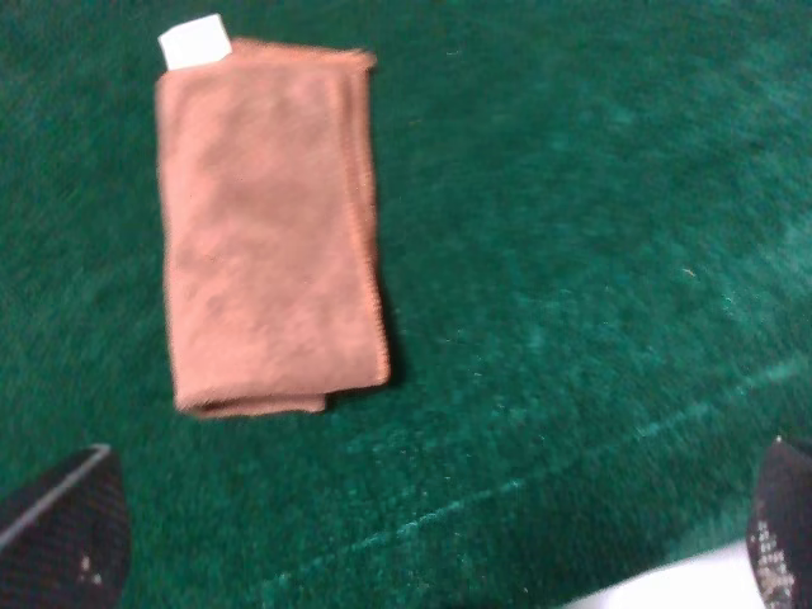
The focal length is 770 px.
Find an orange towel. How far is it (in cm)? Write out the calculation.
Location: (267, 229)
Endpoints: (263, 42), (280, 411)
Apparent size = √((280 - 263)² + (411 - 42)²) = 369 px
True size ≈ 17.6 cm
Distance from the camera = focal length · true size / apparent size = 770 · 17.6 / 369 = 36.7 cm
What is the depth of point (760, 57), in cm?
39.9
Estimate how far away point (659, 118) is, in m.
0.40
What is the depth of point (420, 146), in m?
0.39
